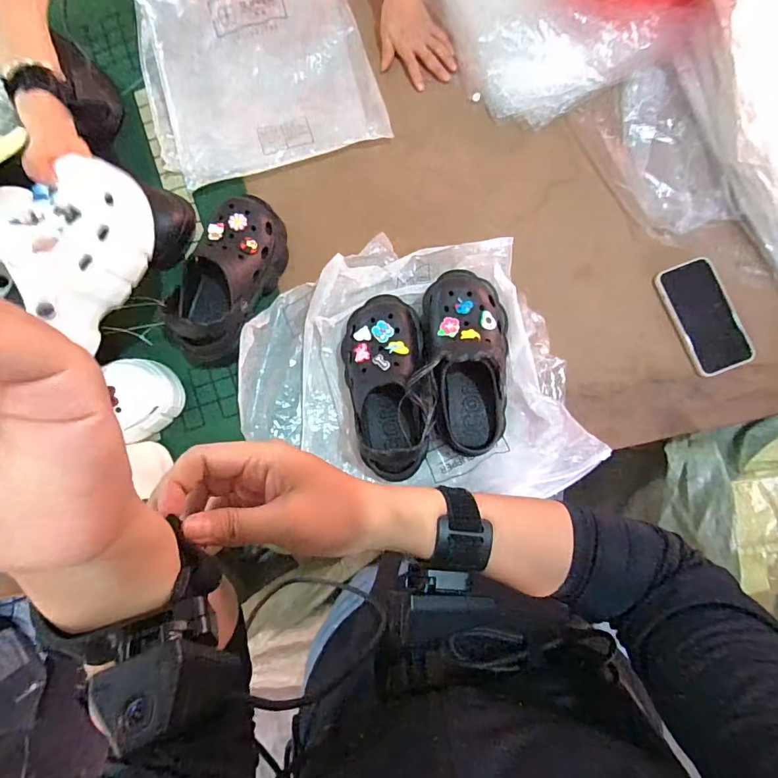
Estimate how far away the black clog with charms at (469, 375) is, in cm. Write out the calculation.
Endpoints: (465, 270), (465, 456)
Actual size ≈ 24.1 cm
Apparent size = 456 - 270 = 186 px
Focal length ≈ 450 px
Depth = focal length · actual size / apparent size = 450 · 24.1 / 186 = 58.3 cm
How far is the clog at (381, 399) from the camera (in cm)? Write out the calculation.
Endpoints: (372, 297), (406, 480)
Actual size ≈ 24.7 cm
Apparent size = √((406 - 372)² + (480 - 297)²) = 186 px
Depth = focal length · actual size / apparent size = 450 · 24.7 / 186 = 59.8 cm
